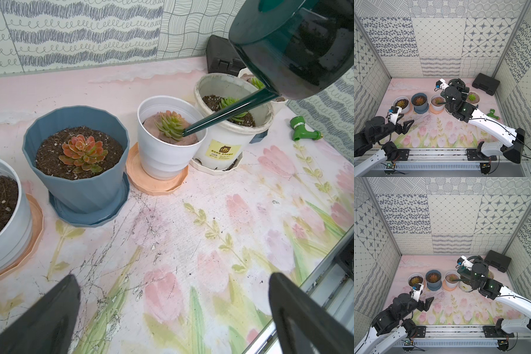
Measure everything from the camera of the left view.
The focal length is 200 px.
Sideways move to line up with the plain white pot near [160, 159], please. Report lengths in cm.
2.3 left
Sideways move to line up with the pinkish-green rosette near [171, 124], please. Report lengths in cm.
0.5 left
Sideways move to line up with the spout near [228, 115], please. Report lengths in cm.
9.1 right
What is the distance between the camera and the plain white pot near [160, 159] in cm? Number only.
35.0
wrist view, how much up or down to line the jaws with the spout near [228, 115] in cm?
1.8 up
